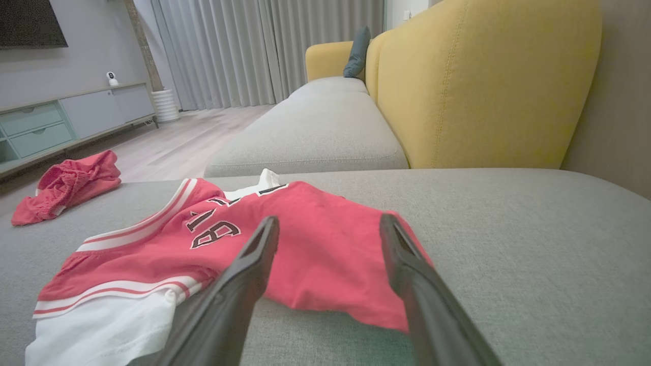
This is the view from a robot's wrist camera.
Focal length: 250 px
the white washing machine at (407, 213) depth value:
not in frame
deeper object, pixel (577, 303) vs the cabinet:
the cabinet
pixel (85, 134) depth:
6.6 feet
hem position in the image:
(330, 258)
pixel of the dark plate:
not in the image
